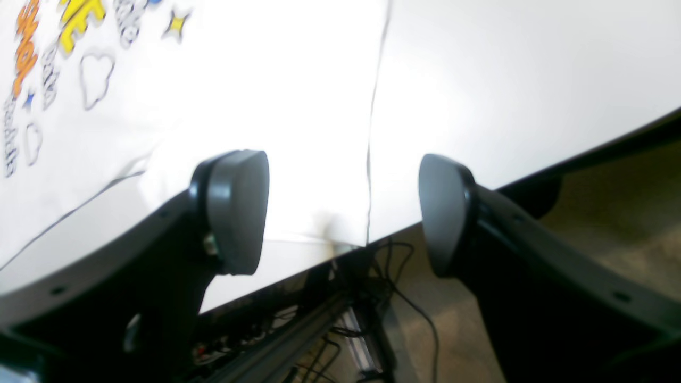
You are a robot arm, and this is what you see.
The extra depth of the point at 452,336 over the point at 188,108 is five hundred eighty-eight millimetres.
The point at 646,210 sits six hundred fifty-four millimetres from the camera.
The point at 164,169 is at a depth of two hundred twenty-six millimetres.
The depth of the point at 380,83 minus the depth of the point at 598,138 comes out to thirty-seven millimetres.
